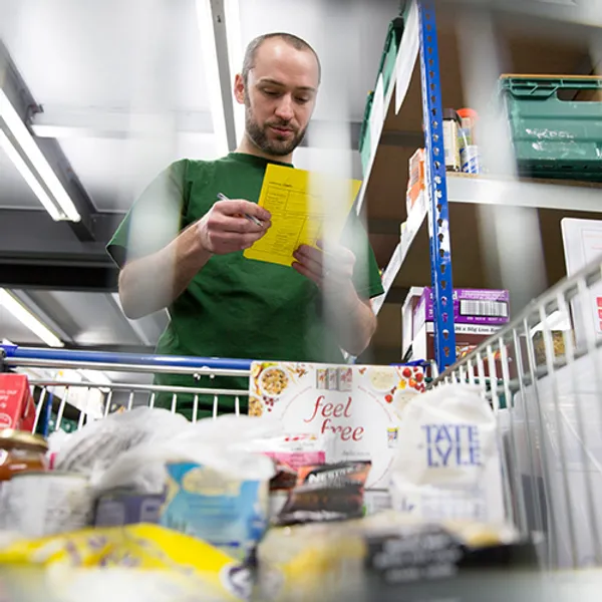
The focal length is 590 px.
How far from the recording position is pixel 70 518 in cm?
51

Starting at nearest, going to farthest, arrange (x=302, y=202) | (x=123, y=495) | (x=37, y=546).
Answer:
(x=37, y=546) < (x=123, y=495) < (x=302, y=202)

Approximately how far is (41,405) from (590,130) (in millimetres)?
1464

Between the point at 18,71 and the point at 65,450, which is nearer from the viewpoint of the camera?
the point at 65,450

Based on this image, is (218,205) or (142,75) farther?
(142,75)

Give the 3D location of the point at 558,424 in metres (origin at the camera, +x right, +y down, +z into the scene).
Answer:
(0.29, 0.14, 0.67)

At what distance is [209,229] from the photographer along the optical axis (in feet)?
3.44

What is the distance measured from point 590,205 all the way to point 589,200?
0.02 meters

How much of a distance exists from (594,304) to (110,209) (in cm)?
446

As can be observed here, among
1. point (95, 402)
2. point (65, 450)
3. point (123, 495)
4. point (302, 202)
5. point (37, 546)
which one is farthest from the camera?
point (95, 402)

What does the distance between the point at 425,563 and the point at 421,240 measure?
138 centimetres

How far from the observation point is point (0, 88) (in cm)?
305

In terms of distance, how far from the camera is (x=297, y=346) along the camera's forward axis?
1.26 meters

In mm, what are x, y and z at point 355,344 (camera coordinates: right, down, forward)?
(118, 94, 1277)

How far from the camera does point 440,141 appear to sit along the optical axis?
146 centimetres

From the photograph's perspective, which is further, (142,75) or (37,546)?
(142,75)

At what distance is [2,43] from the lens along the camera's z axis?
3.19 metres

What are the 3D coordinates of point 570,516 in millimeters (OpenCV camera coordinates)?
(272, 217, 600)

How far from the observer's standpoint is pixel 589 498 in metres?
0.58

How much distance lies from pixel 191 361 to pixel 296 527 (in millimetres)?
603

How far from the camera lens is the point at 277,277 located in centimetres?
131

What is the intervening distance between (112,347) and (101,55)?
544 centimetres

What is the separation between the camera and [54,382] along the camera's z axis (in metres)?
1.05
